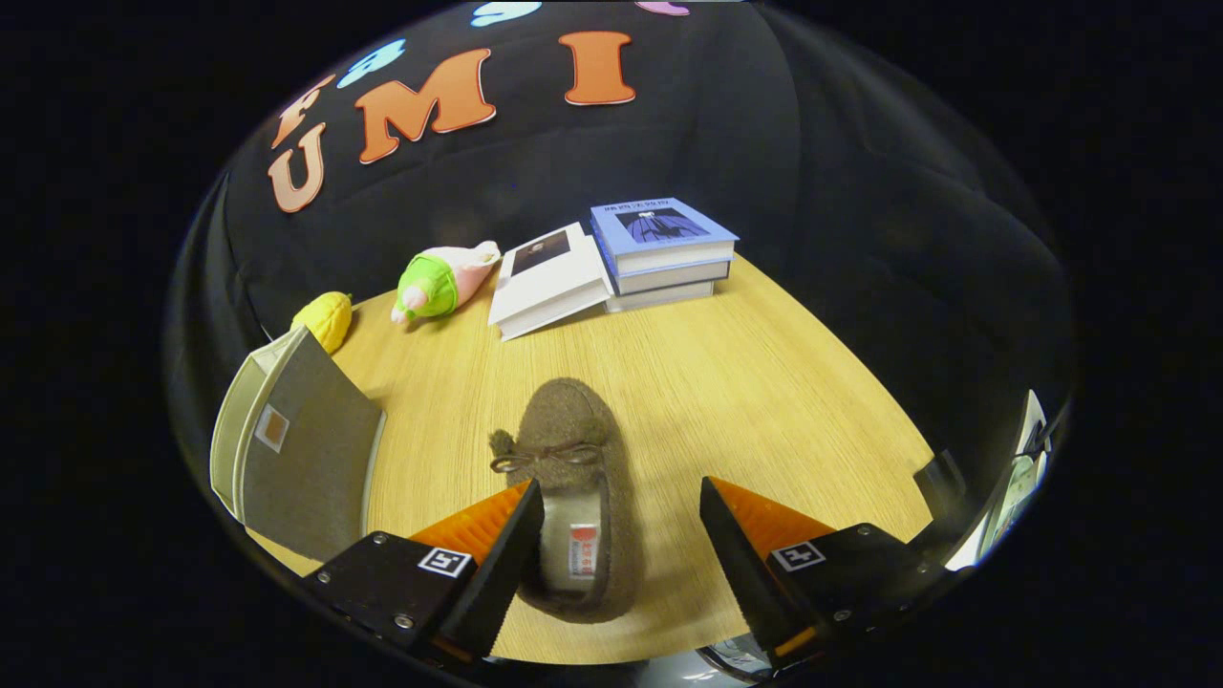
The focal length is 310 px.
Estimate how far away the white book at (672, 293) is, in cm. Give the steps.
Actual span ≈ 16.3 cm
Edge pixels: (604, 306), (713, 286)
Apparent span = sqrt((713 - 604)^2 + (306 - 286)^2) = 111 px
Distance from the camera = focal length * actual span / apparent span = 310 * 16.3 / 111 = 45.5 cm
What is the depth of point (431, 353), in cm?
41.3
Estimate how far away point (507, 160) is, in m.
0.535
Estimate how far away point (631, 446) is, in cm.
26.6
